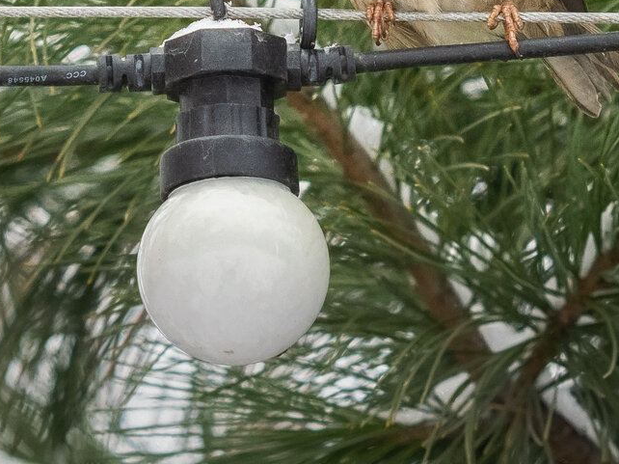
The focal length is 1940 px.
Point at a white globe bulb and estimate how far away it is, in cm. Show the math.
Position in the image: (233, 270)
Opposite edges: (136, 262), (326, 274)
Apparent size = sqrt((326 - 136)^2 + (274 - 262)^2) = 190 px
Physical size ≈ 4.0 cm
Depth = focal length * physical size / apparent size = 1940 * 4.0 / 190 = 40.8 cm
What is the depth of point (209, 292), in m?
0.41
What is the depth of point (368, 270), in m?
0.62
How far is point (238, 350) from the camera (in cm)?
41.4
